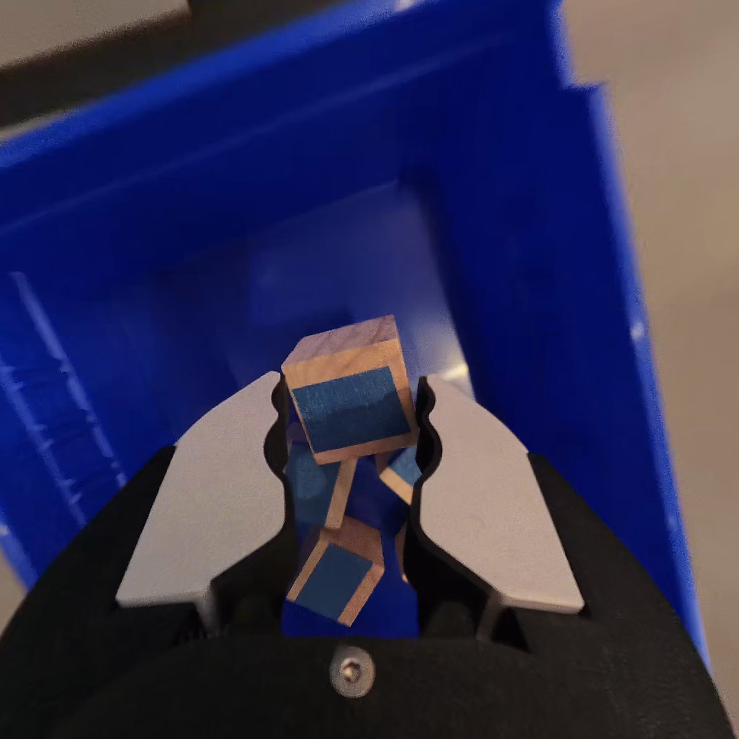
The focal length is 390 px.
[request] How far from the camera would you say the surface at [341, 278] is?
[reply] around 21.1 centimeters
[request] I'd like the distance from the camera to the surface at [207, 630].
[reply] around 6.0 centimeters
[request] If I'm looking through this camera, how far away is the surface at [387, 463]?
[reply] around 18.6 centimeters
[request] Which is nearest the camera out of the surface at [612, 571] and the surface at [177, 43]?
[reply] the surface at [612, 571]
[request] Tell me: the surface at [122, 302] or the surface at [587, 108], which is nearer the camera?
[reply] the surface at [587, 108]
[request] Checking: how far is the surface at [387, 463] from the surface at [587, 108]?
[reply] around 14.6 centimeters
[request] Can you measure the surface at [122, 302] to the surface at [612, 571]?
[reply] around 23.4 centimeters
[request] Estimate how far the surface at [207, 630] lies from the surface at [341, 278] in the physical scene.
[reply] around 17.6 centimeters
